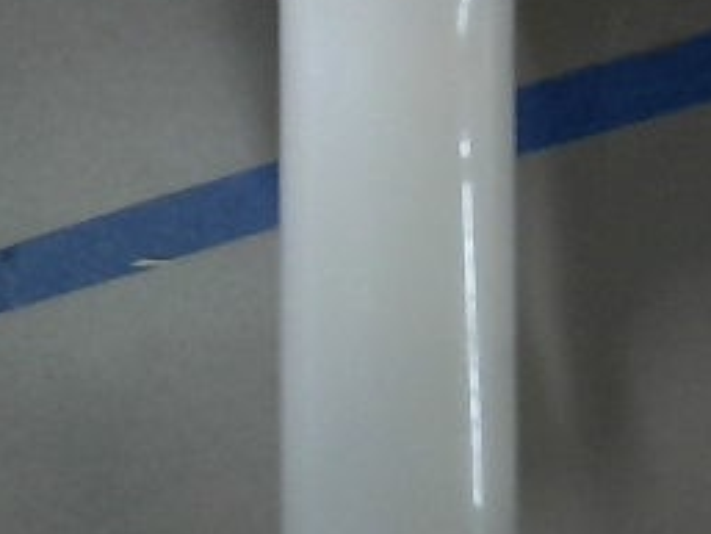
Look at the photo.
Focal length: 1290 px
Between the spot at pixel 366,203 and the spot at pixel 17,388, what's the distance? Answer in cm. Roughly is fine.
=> 10 cm
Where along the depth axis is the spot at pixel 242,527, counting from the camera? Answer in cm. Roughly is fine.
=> 21 cm
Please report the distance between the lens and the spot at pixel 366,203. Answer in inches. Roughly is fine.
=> 5 in
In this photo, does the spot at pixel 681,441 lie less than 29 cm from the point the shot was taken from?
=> yes
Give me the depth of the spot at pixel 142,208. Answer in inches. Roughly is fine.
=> 8 in
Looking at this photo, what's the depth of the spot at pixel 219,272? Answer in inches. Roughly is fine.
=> 8 in
